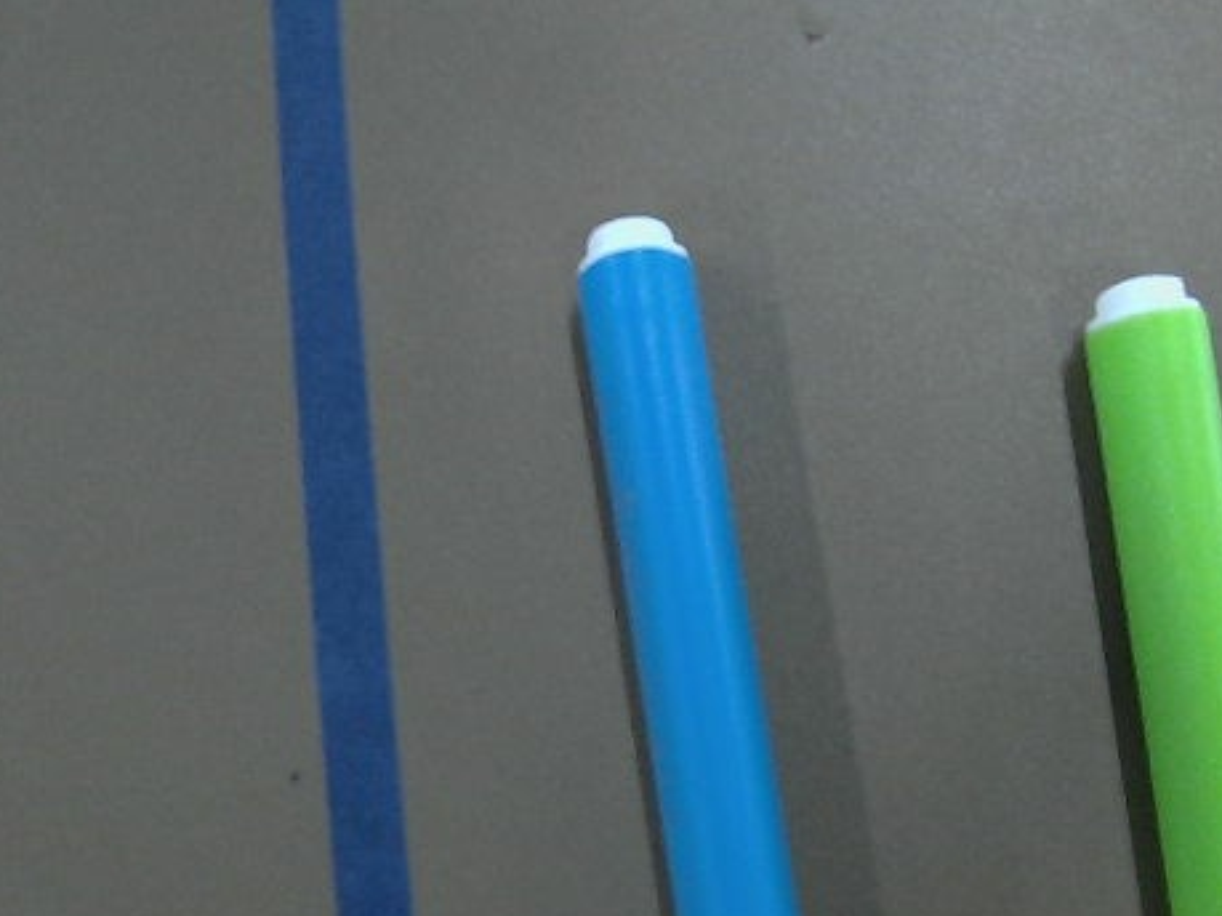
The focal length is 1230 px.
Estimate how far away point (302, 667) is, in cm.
16.8
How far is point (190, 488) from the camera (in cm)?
17.2
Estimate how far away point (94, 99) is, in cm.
18.1
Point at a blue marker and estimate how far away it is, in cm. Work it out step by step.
Location: (725, 848)
Opposite edges: (642, 694), (757, 674)
Span in the image = √((757 − 642)² + (694 − 674)²) = 117 px
True span ≈ 1.5 cm
Depth = focal length × true span / span in the image = 1230 × 1.5 / 117 = 15.8 cm
